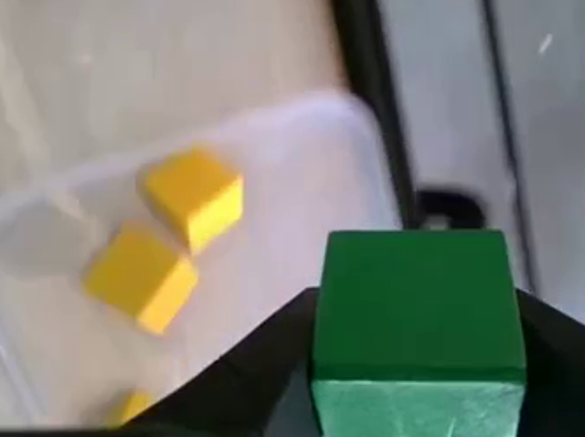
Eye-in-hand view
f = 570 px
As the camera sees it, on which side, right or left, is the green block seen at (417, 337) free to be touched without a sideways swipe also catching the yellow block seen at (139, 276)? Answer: right
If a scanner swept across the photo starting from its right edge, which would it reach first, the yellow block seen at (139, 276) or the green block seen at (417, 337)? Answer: the green block
